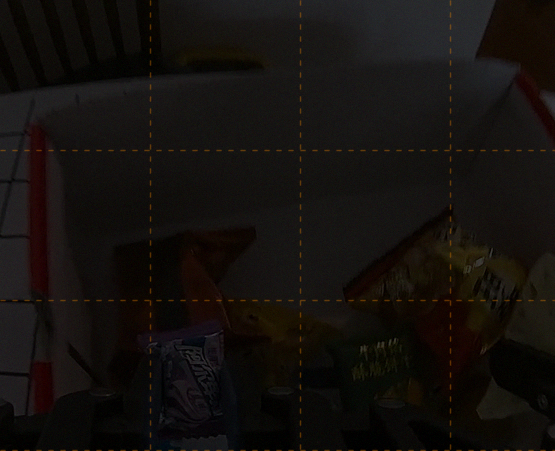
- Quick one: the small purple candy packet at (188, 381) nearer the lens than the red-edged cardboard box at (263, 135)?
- Yes.
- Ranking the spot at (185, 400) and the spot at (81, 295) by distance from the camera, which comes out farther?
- The spot at (81, 295).
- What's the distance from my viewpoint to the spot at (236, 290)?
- Approx. 29.5 centimeters.
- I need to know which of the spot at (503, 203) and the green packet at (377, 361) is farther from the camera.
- The spot at (503, 203).
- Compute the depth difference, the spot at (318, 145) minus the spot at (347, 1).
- Approx. -76.6 centimeters.
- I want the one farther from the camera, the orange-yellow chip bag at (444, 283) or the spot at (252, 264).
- The spot at (252, 264).
